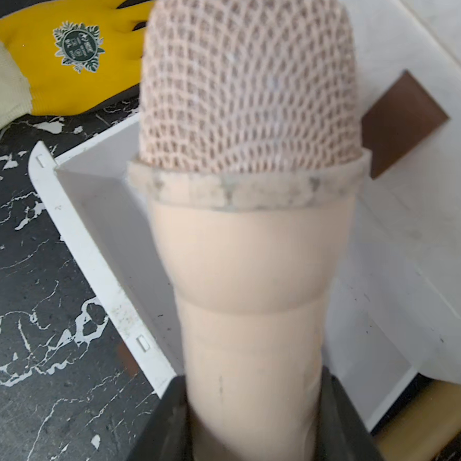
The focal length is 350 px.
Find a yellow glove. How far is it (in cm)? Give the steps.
Pixel: (47, 61)
Endpoints: (26, 8), (57, 114)
Apparent span = √((57 − 26)² + (114 − 8)²) = 110 px
Actual span ≈ 8.8 cm
Distance = focal length × actual span ÷ apparent span = 350 × 8.8 ÷ 110 = 28.0 cm
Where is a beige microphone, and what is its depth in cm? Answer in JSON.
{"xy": [249, 170], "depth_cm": 5.5}
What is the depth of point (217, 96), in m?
0.055
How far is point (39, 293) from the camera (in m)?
0.265
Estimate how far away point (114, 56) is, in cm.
31.4
